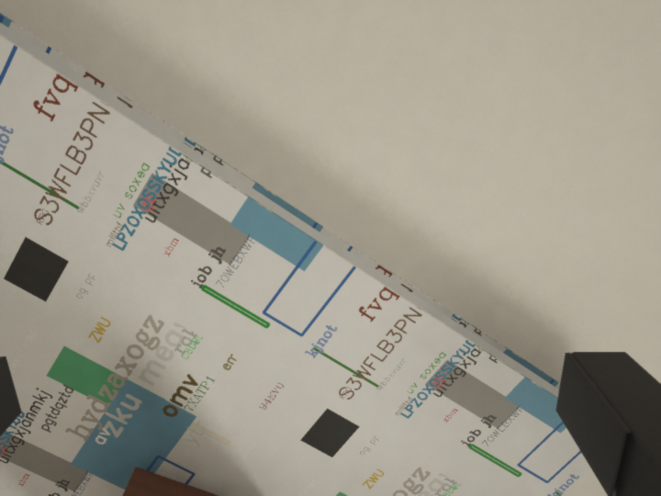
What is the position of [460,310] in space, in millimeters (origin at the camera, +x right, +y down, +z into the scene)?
(34, 17, 134)

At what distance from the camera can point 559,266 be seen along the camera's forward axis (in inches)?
5.11

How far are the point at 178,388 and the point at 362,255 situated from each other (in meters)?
0.06

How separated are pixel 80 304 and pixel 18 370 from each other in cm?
2.5

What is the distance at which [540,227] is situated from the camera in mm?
126

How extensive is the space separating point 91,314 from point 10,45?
5.8 centimetres

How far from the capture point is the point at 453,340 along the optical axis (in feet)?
0.40

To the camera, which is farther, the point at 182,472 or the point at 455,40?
the point at 182,472

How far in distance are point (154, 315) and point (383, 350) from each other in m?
0.05

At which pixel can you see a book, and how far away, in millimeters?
[226, 326], 119 millimeters

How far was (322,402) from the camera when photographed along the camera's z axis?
0.415 ft

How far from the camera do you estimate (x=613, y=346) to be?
5.45 inches

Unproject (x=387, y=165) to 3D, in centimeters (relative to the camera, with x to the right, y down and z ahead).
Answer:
(1.4, -1.9, 12.0)

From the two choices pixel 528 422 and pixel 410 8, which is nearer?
pixel 410 8

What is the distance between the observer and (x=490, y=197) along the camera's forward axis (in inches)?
4.85

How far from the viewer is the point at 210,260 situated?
11.3cm

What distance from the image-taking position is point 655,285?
13.2 cm
